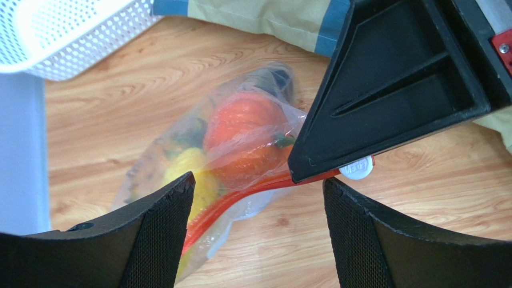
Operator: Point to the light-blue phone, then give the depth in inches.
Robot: I can't tell, because I don't see any light-blue phone.
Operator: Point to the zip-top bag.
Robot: x=150, y=168
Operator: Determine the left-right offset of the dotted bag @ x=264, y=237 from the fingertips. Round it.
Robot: There isn't a dotted bag in this view.
